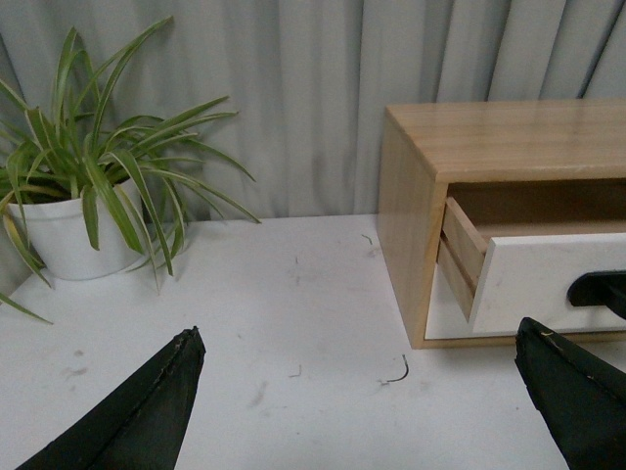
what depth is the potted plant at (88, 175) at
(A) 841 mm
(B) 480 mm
B
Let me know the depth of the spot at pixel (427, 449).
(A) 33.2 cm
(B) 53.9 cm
A
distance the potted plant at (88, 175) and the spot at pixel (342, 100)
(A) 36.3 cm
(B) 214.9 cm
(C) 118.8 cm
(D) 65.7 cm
A
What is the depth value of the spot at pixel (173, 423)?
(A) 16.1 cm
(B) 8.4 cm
B
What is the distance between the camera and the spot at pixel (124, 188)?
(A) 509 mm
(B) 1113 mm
A
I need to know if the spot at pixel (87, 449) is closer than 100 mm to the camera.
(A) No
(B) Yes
B
